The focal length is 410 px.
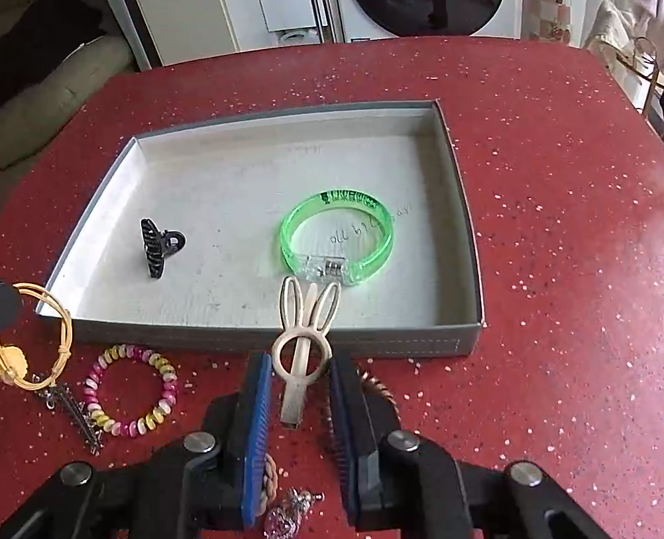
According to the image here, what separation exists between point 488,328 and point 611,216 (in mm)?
150

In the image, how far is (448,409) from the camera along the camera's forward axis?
0.203 meters

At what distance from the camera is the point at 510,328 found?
0.225 m

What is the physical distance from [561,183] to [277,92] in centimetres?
31.2

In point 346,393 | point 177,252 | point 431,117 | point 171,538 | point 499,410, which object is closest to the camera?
point 171,538

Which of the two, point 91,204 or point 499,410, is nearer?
point 499,410

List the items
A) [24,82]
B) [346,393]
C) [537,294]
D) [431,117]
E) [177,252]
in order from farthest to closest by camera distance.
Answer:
[24,82], [431,117], [177,252], [537,294], [346,393]

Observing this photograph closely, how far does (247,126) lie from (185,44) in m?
0.915

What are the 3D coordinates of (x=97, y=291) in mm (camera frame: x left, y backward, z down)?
(184, -284, 18)

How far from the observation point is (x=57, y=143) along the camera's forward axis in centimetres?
47.2

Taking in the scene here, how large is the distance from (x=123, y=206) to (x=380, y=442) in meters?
0.344

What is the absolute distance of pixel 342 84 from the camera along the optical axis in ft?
1.371

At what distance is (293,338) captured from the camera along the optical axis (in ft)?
0.437

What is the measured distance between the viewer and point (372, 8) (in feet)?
3.623

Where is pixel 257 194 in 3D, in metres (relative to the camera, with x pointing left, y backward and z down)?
(0.059, -0.318, -0.060)

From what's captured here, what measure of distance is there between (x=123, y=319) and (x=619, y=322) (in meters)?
0.338

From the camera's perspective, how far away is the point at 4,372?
136 mm

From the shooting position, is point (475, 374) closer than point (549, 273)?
Yes

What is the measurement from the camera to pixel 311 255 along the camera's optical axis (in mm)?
270

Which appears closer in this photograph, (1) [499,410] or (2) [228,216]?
(1) [499,410]

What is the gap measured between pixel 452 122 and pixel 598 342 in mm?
235

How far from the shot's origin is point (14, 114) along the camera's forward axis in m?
0.842

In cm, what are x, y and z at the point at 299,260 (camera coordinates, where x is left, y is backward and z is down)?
(2.1, -26.6, -0.6)
